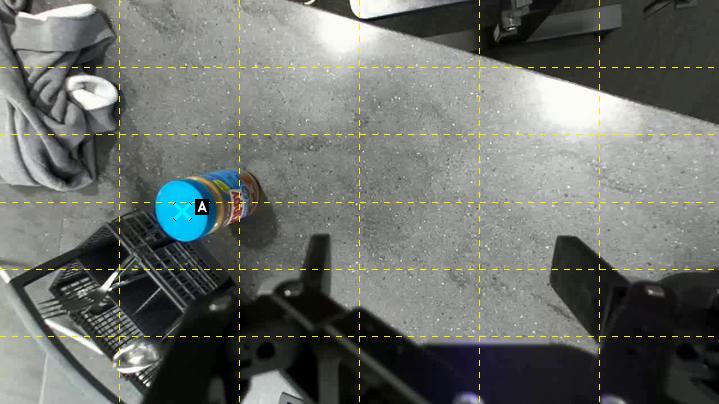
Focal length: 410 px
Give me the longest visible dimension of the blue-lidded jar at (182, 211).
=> 14.6 centimetres
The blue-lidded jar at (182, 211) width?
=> 7.3 centimetres
